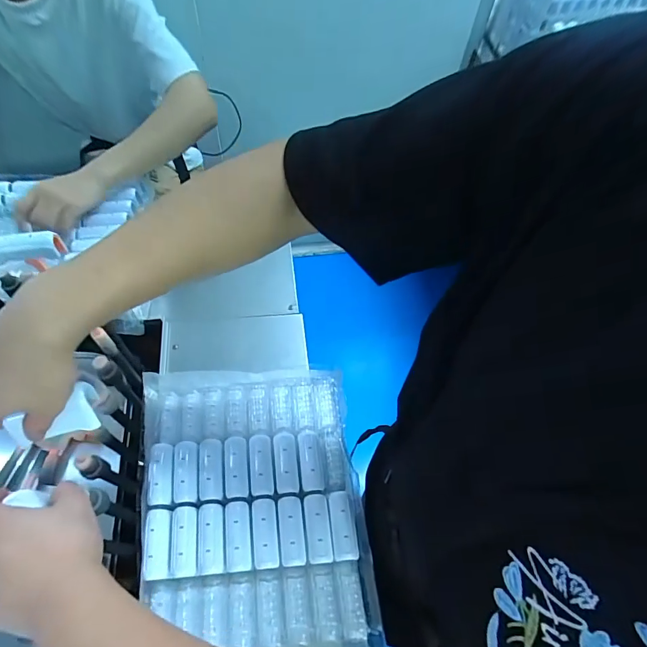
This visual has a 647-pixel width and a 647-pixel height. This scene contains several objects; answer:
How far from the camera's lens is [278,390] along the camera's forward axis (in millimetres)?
591

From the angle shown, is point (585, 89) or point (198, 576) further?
point (198, 576)

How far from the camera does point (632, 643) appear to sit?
172mm

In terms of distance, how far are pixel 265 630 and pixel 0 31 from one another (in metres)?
1.11

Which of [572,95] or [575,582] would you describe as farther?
[572,95]

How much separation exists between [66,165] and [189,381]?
3.732 feet

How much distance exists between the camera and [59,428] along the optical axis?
33.5cm

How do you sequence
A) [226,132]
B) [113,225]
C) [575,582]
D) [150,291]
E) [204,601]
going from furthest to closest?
[226,132] > [113,225] > [204,601] > [150,291] > [575,582]

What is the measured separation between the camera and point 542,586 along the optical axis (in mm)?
210

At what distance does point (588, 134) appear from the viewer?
0.23 m

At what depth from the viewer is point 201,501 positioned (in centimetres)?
48.1

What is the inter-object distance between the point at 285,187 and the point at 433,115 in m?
0.11

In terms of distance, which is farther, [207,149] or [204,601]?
[207,149]

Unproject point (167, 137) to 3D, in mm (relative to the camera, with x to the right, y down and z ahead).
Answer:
(-297, -345, 773)

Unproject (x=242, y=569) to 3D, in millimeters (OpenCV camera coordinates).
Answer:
(-95, 284, 446)

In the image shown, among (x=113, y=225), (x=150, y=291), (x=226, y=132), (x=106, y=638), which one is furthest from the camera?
(x=226, y=132)

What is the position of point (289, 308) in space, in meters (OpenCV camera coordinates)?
(-0.066, -0.025, 0.740)

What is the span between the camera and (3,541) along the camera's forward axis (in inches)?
10.44

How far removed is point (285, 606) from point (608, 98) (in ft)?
1.68

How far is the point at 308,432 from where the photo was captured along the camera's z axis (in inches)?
21.61

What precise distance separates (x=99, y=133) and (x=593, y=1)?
125.3 cm

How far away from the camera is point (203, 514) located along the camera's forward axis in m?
0.47

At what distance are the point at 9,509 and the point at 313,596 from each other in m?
0.33
